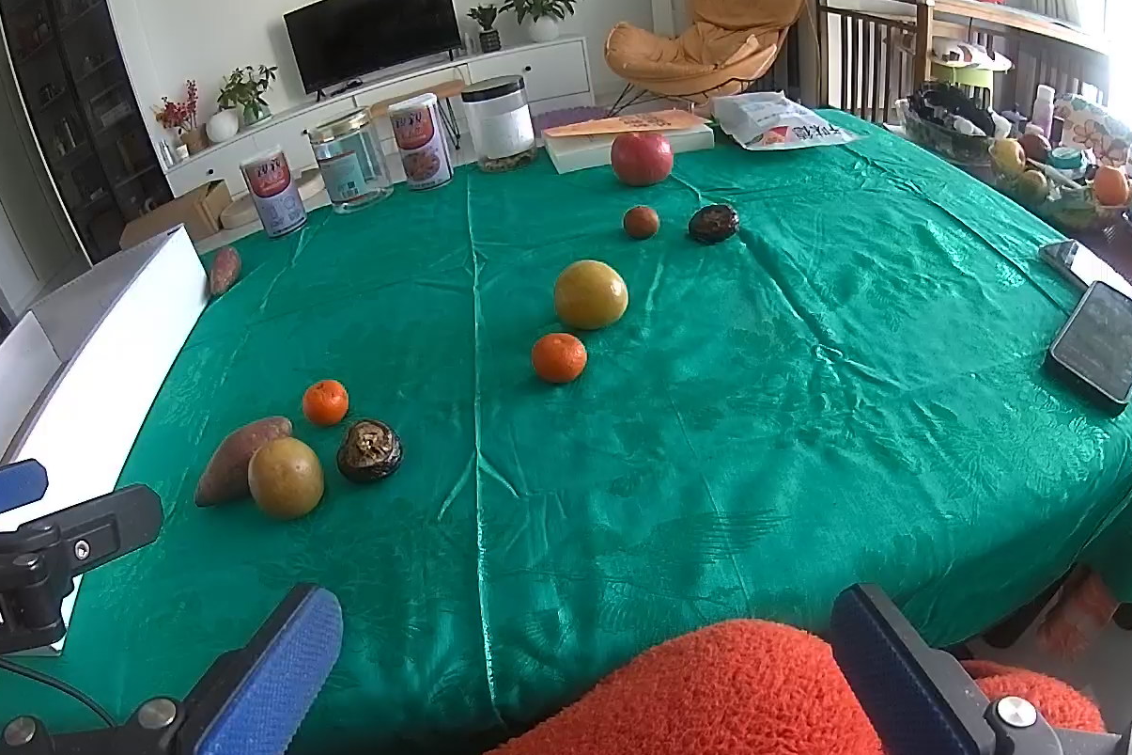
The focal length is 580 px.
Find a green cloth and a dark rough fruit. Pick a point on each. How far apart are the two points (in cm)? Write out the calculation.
Green cloth: pixel (816, 403), depth ~ 33.1 cm
Dark rough fruit: pixel (373, 449), depth ~ 32.3 cm
Offset across the image ~ 26.5 cm
Depth offset = 33.1 - 32.3 = 0.8 cm
Total distance = sqrt(offset across the image**2 + depth offset**2) = sqrt(26.5**2 + 0.8**2) = 26.5 cm
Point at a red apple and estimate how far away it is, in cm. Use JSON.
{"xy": [639, 157], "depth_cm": 57.1}
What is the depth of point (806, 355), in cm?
36.2
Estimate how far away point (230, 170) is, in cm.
246.2
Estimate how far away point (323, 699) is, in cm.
23.7
